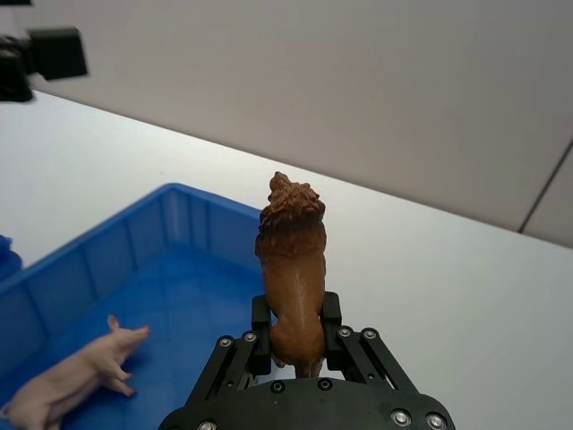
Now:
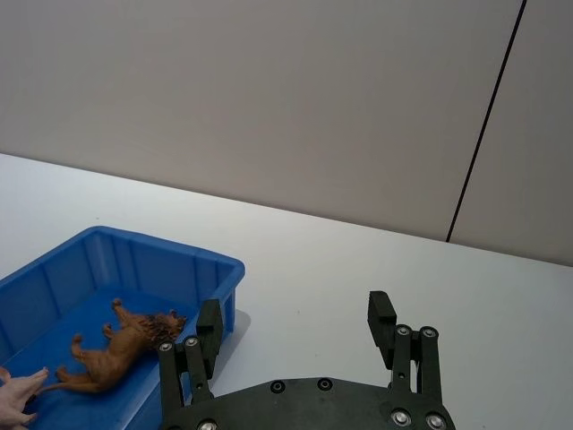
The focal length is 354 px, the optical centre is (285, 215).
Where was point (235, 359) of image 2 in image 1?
hidden
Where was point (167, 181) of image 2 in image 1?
[228, 141]
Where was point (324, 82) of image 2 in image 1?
[411, 49]
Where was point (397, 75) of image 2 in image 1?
[498, 47]
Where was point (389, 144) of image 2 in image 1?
[474, 123]
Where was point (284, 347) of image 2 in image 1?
[353, 323]
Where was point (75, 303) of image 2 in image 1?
[150, 256]
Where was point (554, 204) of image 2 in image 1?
out of view
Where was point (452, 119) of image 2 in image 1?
[553, 101]
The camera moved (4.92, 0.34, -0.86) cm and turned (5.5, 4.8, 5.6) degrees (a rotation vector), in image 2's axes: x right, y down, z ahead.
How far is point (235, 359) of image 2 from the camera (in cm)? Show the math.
In image 1: hidden, so can't triangulate
Estimated depth ≈ 32.1 cm
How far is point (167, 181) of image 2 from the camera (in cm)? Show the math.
In image 1: (228, 141)
Lens distortion: small
Without the rotation = (228, 141) rotated by (-5.5, -4.8, -5.6) degrees = (193, 182)
Disparity in x = 193 - 167 = 26 px
Pixels from centre = 193 - 285 = -92 px
Depth = (focal length × move right - pixels from centre × move ahead) / disparity = (354 × 4.92 - (-92) × (-0.86)) / 26 = (1741.68 - 79.12) / 26 = 1662.56 / 26 = 63.9 cm
